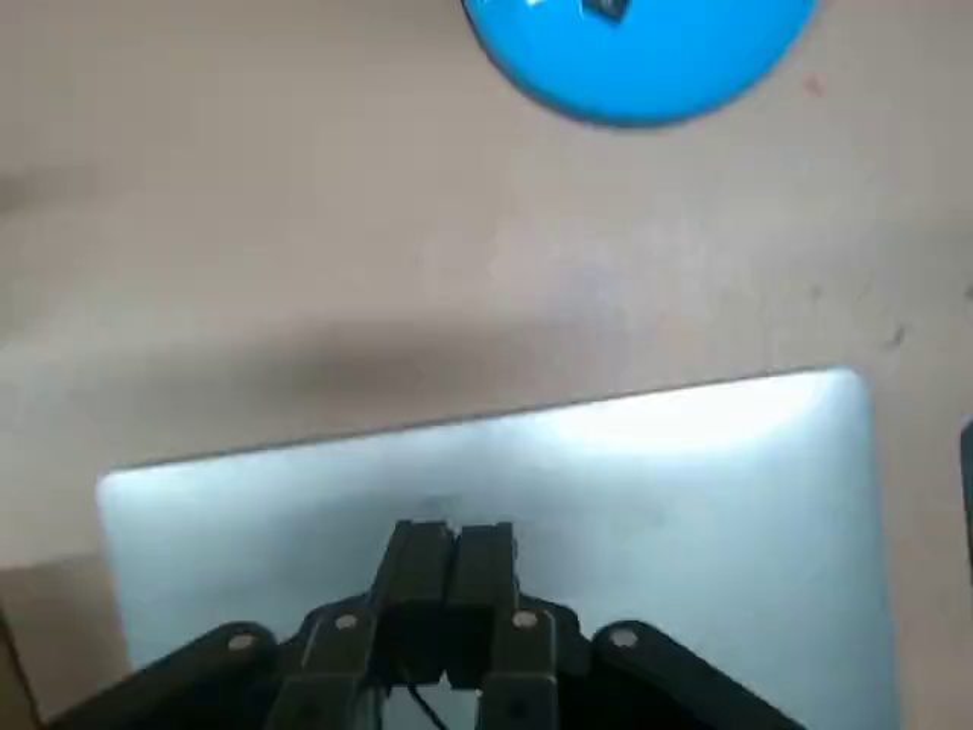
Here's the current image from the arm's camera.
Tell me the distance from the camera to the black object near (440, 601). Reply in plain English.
The camera is 11.0cm from the black object near (440, 601).
